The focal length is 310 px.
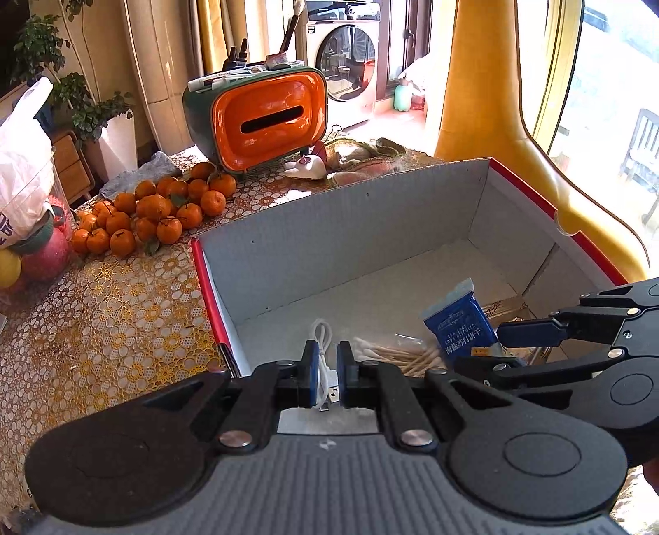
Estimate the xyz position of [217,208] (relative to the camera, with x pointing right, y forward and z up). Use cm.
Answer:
(-13.6, 36.4, 8.3)

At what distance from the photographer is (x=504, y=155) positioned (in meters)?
0.50

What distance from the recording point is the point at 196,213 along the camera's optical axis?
35.1 cm

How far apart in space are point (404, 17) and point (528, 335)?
245.5cm

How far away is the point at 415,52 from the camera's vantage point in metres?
1.92

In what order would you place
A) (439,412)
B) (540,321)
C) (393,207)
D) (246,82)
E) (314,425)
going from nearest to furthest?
(439,412), (540,321), (314,425), (393,207), (246,82)

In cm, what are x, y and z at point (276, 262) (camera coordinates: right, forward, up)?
(-3.9, 23.7, 0.9)

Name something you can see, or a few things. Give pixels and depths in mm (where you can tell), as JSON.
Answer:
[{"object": "orange tissue box", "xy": [268, 119], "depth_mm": 384}, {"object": "cable", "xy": [325, 358]}]

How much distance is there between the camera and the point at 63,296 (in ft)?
0.96

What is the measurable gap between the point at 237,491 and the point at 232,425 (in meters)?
0.02

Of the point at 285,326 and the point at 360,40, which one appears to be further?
the point at 360,40

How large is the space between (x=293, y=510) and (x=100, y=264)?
0.41 metres

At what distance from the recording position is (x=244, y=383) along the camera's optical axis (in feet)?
0.28

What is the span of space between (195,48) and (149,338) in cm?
125.3

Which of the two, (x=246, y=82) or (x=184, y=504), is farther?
(x=246, y=82)

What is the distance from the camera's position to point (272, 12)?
96.0 centimetres

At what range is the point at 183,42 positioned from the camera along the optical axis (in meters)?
0.97

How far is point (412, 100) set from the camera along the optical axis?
2040 mm
